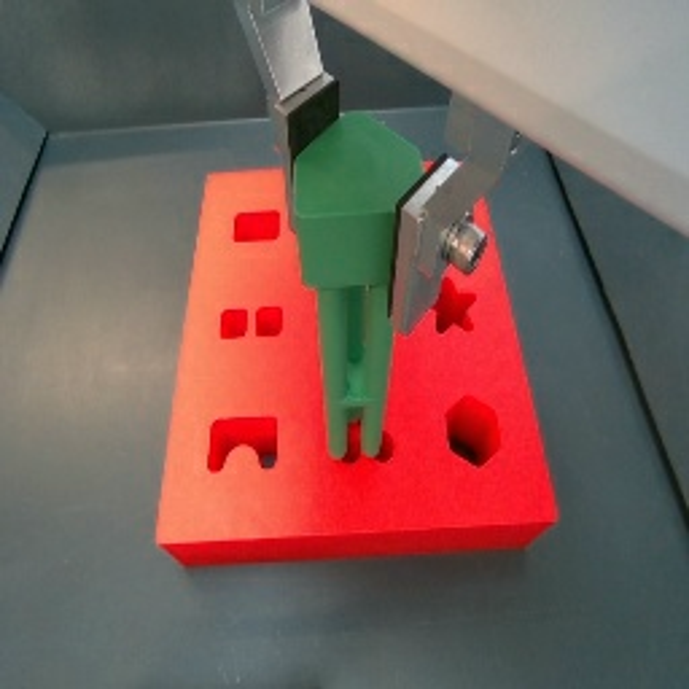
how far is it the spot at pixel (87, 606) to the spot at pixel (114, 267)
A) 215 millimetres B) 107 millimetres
A)
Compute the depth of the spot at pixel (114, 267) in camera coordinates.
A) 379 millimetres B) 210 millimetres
A)
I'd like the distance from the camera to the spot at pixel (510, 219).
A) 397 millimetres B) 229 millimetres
A)
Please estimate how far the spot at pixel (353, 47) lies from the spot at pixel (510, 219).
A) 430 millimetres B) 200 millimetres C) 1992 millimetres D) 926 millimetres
B)
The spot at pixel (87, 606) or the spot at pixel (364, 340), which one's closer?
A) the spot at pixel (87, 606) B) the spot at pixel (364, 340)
B)
